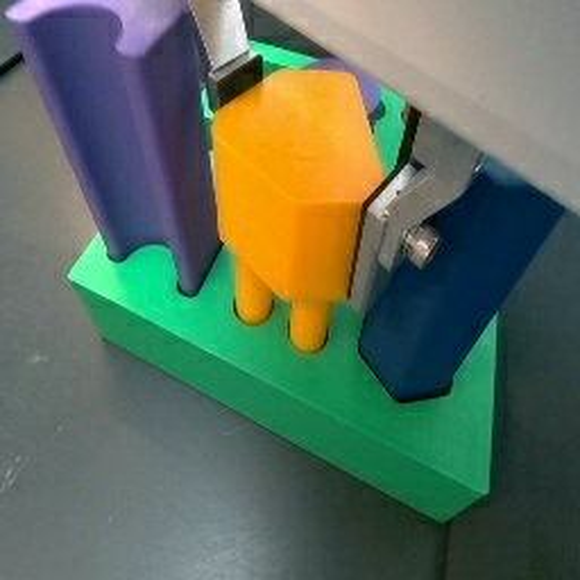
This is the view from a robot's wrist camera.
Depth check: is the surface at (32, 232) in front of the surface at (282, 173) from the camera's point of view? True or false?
false
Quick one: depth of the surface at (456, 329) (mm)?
132 mm
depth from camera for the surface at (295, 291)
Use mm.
138 mm
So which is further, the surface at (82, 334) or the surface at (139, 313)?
the surface at (82, 334)
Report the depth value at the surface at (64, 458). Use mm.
203 mm
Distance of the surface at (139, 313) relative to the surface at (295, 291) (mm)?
98 mm
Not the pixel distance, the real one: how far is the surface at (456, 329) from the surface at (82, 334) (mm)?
230 mm
